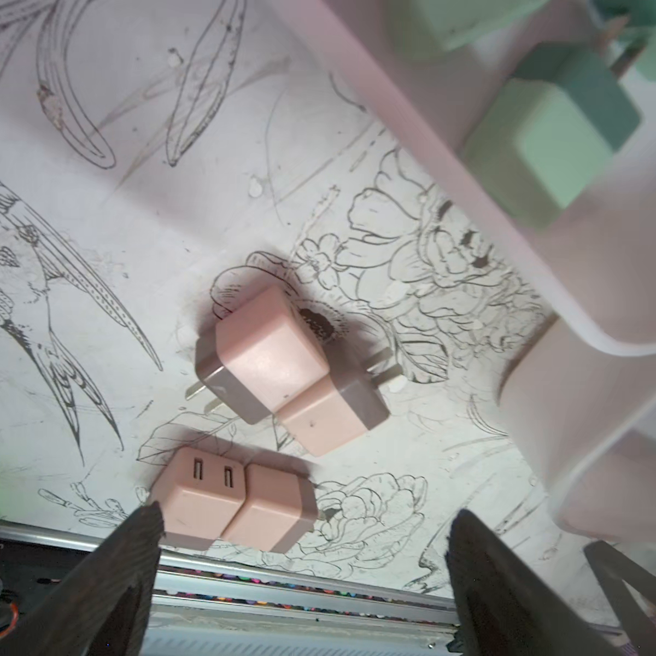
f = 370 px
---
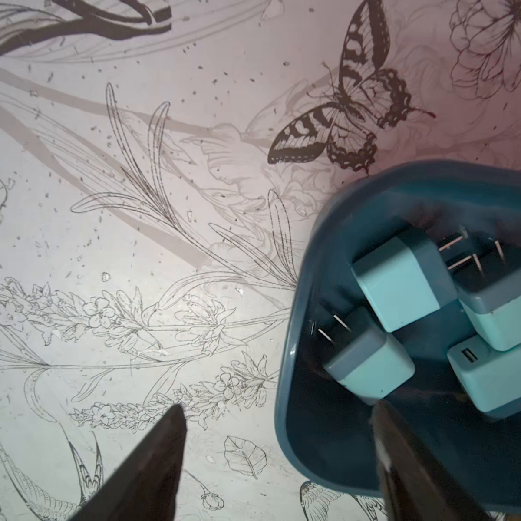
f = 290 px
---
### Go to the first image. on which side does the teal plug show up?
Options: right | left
right

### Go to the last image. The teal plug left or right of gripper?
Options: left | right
right

